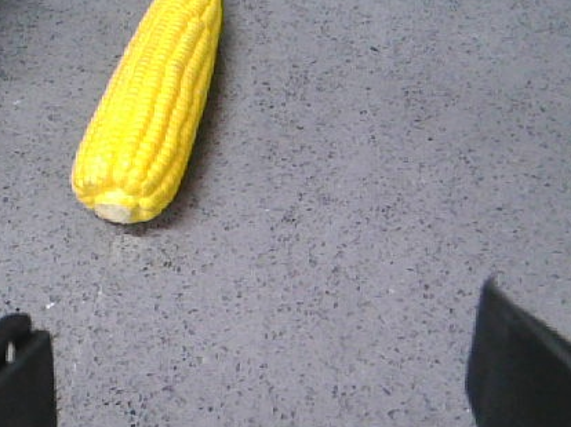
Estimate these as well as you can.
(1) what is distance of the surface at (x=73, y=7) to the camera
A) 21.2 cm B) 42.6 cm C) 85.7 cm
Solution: B
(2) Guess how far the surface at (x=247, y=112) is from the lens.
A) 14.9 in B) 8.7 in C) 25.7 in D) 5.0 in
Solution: A
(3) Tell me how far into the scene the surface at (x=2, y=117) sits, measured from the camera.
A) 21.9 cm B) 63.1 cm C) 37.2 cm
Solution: C
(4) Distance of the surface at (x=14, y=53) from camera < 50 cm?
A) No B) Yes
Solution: B
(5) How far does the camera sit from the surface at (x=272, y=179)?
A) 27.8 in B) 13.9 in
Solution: B
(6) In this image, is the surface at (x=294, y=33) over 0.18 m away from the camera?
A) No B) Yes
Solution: B
